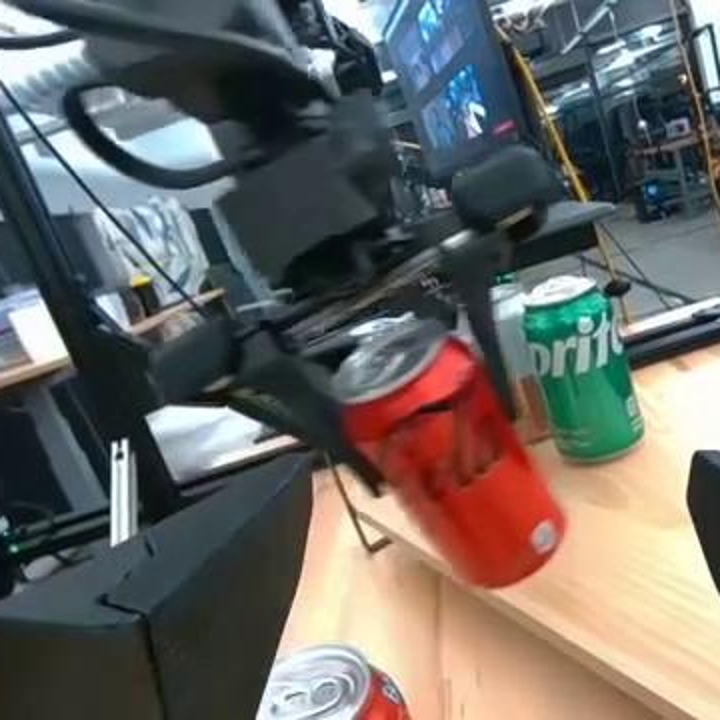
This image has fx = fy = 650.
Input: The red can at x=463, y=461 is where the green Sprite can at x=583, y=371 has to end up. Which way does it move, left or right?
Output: left
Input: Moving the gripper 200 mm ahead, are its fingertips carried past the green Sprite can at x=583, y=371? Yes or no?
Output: no
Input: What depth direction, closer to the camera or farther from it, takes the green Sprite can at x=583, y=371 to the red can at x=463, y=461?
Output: closer
